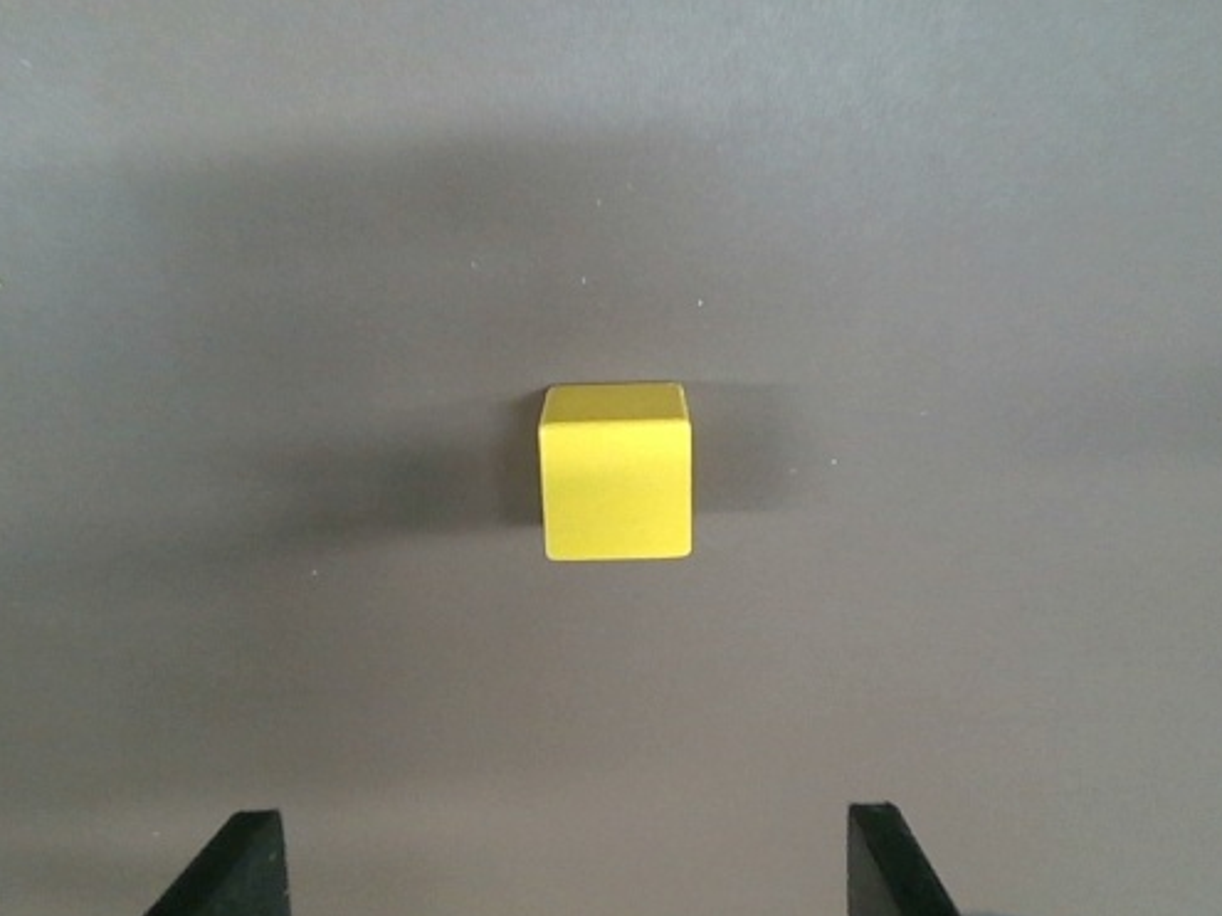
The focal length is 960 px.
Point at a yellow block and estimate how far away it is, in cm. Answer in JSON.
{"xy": [611, 440], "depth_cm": 31.6}
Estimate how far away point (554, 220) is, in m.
0.34
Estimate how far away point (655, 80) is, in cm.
32.1
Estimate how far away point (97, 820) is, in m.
0.43
